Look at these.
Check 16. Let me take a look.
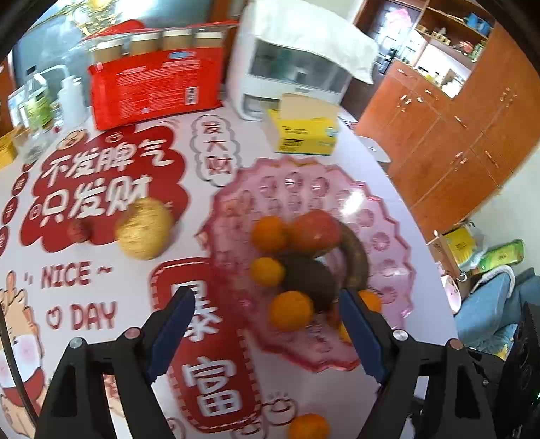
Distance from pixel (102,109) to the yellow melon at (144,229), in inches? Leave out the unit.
12.5
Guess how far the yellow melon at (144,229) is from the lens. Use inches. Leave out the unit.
7.8
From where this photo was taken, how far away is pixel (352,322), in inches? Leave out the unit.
3.6
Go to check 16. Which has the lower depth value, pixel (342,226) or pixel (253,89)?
pixel (342,226)
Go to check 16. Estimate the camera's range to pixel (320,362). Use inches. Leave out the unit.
6.2
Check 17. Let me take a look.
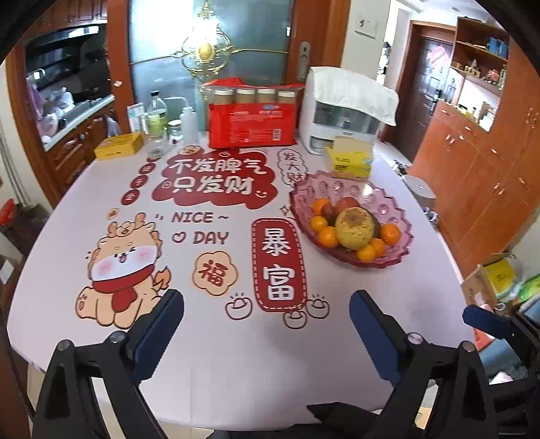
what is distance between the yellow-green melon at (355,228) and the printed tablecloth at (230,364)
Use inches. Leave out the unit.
11.1
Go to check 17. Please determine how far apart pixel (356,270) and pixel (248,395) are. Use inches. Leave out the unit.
11.8
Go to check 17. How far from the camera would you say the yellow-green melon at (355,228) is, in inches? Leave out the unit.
12.8
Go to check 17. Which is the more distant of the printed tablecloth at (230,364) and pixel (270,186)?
pixel (270,186)
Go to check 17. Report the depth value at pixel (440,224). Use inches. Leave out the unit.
62.7
